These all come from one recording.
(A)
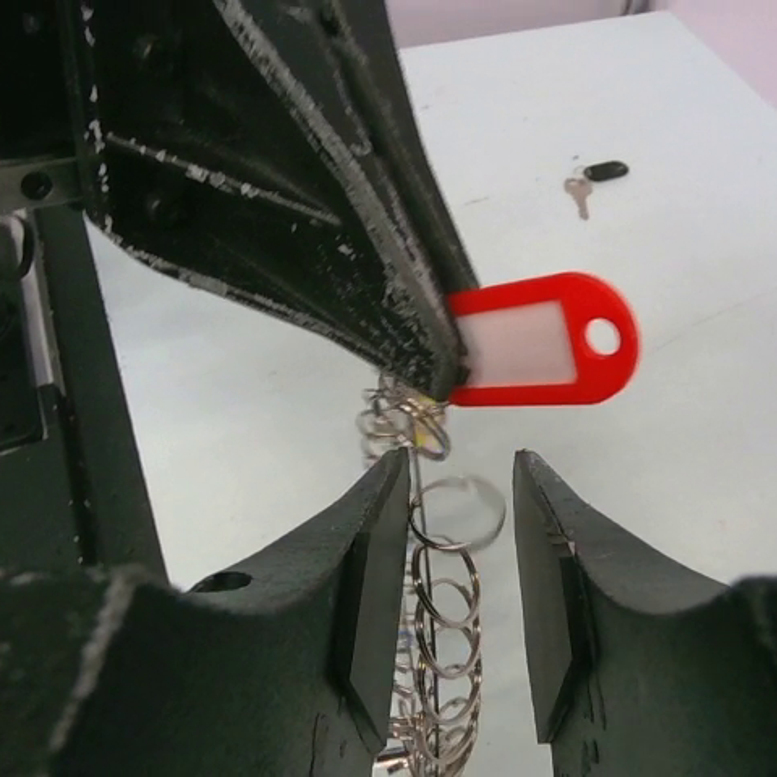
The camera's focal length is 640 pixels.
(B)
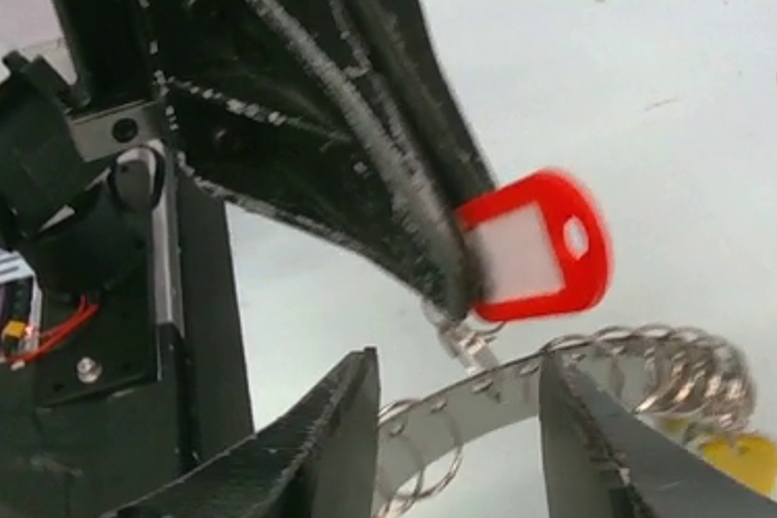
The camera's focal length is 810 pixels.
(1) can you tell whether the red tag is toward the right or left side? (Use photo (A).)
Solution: right
